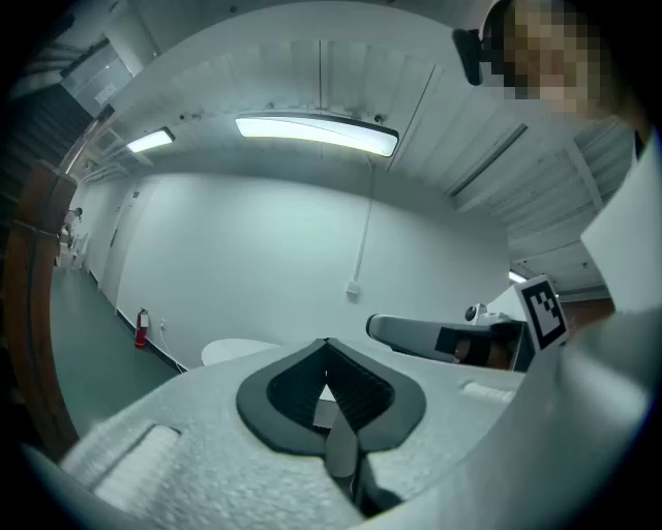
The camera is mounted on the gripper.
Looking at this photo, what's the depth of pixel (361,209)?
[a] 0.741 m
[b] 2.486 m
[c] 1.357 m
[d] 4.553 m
[c]
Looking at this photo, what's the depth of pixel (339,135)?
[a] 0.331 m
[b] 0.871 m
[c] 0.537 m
[b]
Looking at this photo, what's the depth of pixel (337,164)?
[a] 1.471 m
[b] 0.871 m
[a]
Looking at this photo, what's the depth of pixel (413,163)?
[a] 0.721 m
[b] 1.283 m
[b]
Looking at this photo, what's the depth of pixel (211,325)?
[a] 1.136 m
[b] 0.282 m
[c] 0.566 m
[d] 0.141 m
[a]
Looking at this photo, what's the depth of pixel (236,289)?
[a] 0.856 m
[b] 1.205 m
[b]
